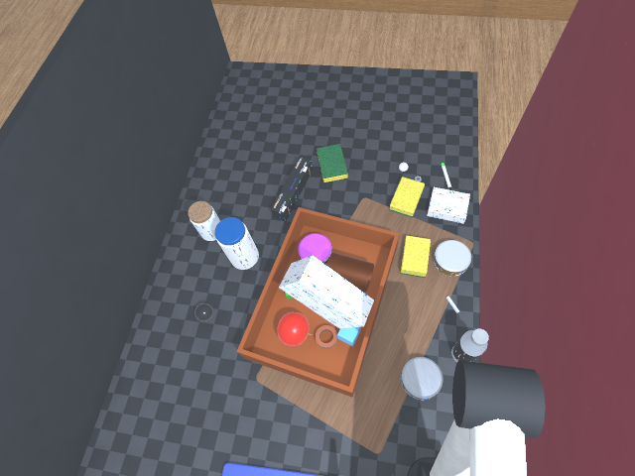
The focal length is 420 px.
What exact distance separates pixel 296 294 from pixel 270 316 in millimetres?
164

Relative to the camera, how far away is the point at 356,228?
3.386 feet

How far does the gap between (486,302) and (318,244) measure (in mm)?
950

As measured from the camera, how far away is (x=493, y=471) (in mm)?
421

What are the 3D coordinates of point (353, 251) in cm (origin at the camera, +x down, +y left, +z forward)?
(3.4, -9.2, 106.8)

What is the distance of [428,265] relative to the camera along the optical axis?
1.036m

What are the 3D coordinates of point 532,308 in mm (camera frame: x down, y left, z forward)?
(200, -606, 1182)

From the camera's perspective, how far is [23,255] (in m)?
0.696

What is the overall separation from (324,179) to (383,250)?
263 millimetres

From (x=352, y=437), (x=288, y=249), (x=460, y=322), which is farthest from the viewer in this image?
(x=288, y=249)

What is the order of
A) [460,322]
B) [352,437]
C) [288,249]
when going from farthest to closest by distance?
[288,249], [460,322], [352,437]

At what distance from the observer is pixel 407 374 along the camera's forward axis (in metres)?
0.889

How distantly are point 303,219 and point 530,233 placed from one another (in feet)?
2.301

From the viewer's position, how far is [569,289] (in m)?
0.970

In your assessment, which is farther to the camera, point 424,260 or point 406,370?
point 424,260

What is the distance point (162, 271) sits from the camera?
1.093 m

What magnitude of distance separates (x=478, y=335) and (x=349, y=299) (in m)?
0.257

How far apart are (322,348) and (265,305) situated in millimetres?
166

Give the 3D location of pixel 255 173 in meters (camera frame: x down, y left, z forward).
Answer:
(-0.188, 0.180, 1.214)

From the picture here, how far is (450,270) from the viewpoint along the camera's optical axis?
990 mm

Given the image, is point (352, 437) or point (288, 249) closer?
point (352, 437)

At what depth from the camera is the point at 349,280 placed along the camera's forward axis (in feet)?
3.096
